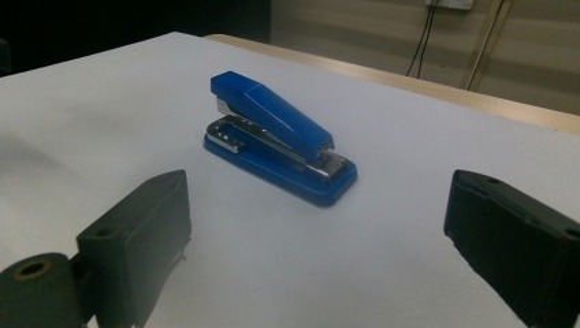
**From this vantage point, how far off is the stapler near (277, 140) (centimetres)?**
Depth: 23.0 centimetres.

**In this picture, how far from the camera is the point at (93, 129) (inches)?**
About 11.5 inches.

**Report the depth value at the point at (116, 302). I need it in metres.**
Its depth is about 0.061 metres.

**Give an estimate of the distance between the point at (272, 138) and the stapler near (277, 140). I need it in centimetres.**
It's about 0.4 centimetres.

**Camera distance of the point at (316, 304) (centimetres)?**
Somewhere near 15.4 centimetres.

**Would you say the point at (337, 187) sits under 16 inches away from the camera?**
yes

